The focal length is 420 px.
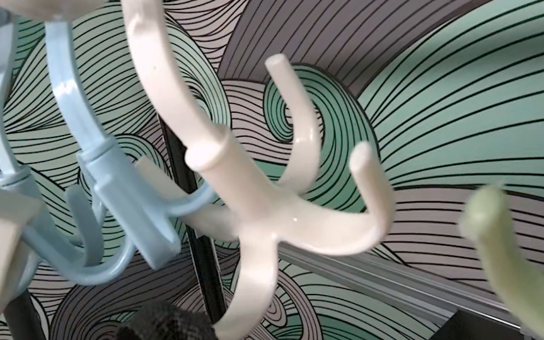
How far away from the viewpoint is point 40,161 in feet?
1.983

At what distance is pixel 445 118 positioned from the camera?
1.322 ft

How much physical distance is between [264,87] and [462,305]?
0.317 meters

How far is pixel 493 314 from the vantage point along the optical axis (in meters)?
0.391

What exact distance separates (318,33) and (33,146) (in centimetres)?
44.0

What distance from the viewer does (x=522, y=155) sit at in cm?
36.7

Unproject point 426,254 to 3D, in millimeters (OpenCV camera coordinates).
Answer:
(152, 80, 459)

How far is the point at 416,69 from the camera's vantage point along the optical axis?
1.338ft

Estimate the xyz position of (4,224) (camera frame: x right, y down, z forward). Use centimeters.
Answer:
(-7.8, 1.5, 11.2)

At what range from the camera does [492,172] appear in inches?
15.28

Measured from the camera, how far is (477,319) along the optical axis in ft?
1.283

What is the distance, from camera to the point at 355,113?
470mm

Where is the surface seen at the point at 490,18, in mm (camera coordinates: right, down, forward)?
(162, -107, 353)

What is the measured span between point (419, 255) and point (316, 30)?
24.5cm

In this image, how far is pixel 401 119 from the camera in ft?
1.423

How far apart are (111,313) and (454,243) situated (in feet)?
1.810
